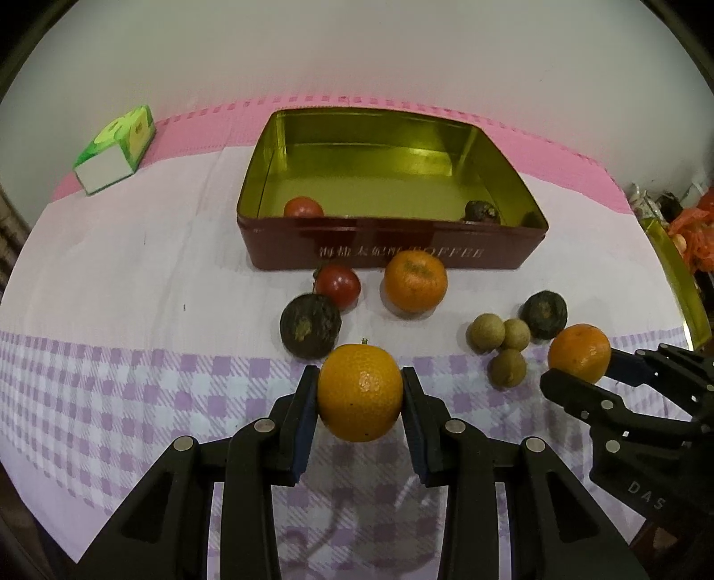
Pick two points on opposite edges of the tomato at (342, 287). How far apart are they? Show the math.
Actual size ≈ 3.0 cm
Edge pixels: (317, 270), (357, 297)
Apparent size = √((357 − 317)² + (297 − 270)²) = 48 px
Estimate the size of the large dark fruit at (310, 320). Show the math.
Actual size ≈ 3.8 cm
Edge pixels: (297, 357), (320, 295)
Apparent size = √((320 − 297)² + (357 − 295)²) = 66 px
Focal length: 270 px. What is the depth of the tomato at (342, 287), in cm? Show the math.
Distance from the camera = focal length × actual size / apparent size = 270 × 3.0 / 48 = 16.9 cm
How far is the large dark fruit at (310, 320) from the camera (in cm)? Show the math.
Distance from the camera = focal length × actual size / apparent size = 270 × 3.8 / 66 = 15.5 cm
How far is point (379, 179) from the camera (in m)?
0.250
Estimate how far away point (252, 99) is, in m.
0.333
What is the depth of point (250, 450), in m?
0.064
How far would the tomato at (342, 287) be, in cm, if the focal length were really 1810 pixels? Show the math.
Distance from the camera = focal length × actual size / apparent size = 1810 × 3.0 / 48 = 113.1 cm
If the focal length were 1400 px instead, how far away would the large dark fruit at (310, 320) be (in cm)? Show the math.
Distance from the camera = focal length × actual size / apparent size = 1400 × 3.8 / 66 = 80.6 cm
